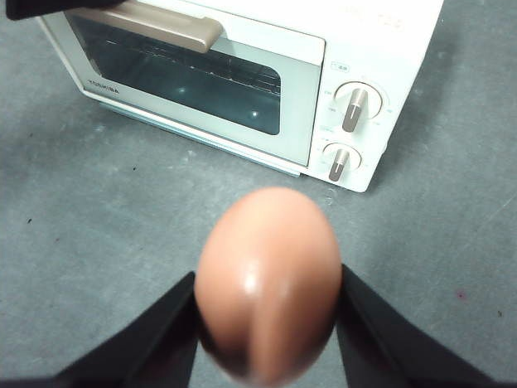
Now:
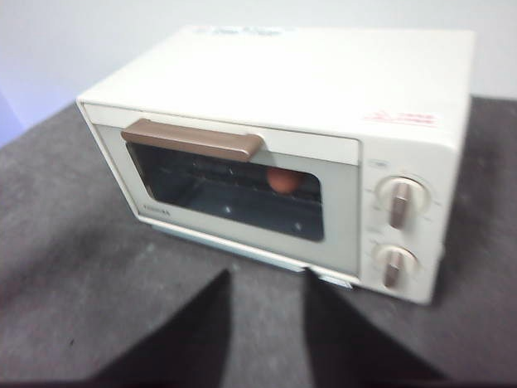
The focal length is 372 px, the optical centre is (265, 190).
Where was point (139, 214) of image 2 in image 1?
[84, 89]
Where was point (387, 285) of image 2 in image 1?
[331, 178]
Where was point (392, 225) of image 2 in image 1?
[344, 128]
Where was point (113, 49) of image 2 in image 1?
out of view
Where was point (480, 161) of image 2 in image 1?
[439, 52]
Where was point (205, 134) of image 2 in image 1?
[156, 14]
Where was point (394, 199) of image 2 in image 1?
[350, 105]
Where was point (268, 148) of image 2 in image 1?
[228, 36]
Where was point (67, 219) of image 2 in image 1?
[2, 90]
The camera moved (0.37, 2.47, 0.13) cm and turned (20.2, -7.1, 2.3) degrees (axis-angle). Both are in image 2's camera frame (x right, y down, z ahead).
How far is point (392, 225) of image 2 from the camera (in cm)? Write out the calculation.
In image 1: (344, 128)
Lens distortion: small
Without the rotation = (344, 128) rotated by (-20.2, 7.1, -2.3) degrees = (394, 257)
Disparity in y = 257 − 225 = 32 px
Pixels from centre = 257 − 190 = 67 px
Depth = (focal length × move down − pixels from centre × move ahead) / disparity = (372 × 2.47 − 67 × 0.13) / 32 = (918.84 − 8.71) / 32 = 910.13 / 32 = 28.4 cm
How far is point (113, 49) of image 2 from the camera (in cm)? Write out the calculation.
In image 1: out of view, so can't triangulate
Depth ≈ 88.2 cm
